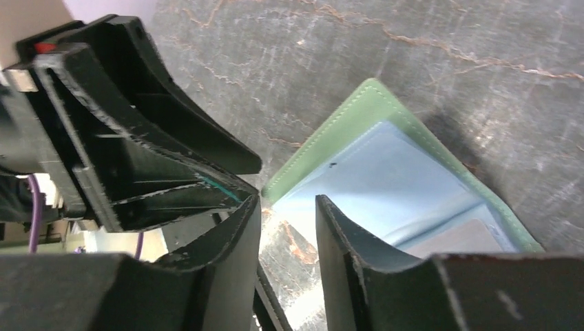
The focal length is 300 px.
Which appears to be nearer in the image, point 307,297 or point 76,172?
point 76,172

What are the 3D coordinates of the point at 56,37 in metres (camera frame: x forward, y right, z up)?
(0.132, -0.105, 0.058)

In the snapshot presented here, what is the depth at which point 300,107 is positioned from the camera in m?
0.231

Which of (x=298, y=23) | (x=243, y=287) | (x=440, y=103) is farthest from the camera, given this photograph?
(x=298, y=23)

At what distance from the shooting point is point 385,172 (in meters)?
0.145

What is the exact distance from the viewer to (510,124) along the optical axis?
133 millimetres

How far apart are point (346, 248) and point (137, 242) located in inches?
19.54

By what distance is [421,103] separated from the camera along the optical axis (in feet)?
0.535

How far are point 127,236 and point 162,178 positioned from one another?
440 millimetres

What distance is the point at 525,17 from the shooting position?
13.1cm

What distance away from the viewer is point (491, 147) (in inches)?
5.44

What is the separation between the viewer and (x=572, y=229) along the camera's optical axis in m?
0.117

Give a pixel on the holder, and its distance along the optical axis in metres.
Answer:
(288, 207), 0.176 metres

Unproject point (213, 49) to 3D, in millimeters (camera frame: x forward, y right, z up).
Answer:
(339, -89, 134)

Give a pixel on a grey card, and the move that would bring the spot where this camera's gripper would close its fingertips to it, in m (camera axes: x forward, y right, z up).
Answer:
(463, 238), offset (-0.007, 0.084, -0.017)

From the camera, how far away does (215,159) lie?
205 mm

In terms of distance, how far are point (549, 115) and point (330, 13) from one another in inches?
5.93

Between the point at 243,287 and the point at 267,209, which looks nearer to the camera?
the point at 243,287

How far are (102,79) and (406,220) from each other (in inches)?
6.30

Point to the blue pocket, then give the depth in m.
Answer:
[386,176], 0.146 m
